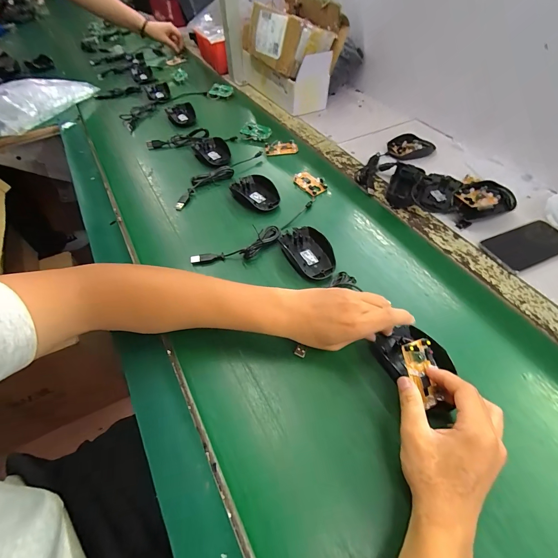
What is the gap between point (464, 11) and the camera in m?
0.68

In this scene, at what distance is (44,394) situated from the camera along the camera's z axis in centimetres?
84.0

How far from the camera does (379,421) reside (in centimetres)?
30.4

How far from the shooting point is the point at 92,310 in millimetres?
295

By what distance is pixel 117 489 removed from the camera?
1.365ft

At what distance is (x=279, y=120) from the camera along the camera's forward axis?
2.321 ft

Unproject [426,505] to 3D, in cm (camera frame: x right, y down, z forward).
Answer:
(11.4, 17.5, 22.8)

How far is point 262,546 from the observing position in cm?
25.5

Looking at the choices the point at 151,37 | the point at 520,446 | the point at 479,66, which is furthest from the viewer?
the point at 151,37

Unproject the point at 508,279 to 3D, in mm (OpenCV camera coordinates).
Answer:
(319, 0, 410)

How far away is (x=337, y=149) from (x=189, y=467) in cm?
60.2

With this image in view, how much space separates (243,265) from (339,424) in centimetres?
24.7

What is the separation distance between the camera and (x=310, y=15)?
64.7 centimetres

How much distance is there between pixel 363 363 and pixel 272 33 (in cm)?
71.1

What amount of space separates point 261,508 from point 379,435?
13.0 centimetres

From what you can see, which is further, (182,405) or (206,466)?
(182,405)

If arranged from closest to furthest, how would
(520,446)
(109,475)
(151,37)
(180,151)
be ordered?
(520,446)
(109,475)
(180,151)
(151,37)

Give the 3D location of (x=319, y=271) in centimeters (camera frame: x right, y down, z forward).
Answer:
(5.8, -1.0, 42.0)

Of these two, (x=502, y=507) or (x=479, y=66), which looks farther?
(x=479, y=66)

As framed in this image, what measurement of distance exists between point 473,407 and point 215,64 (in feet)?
3.63

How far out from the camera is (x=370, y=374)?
349 millimetres

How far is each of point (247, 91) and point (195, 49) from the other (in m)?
0.45

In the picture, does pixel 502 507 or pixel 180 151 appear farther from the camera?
pixel 180 151
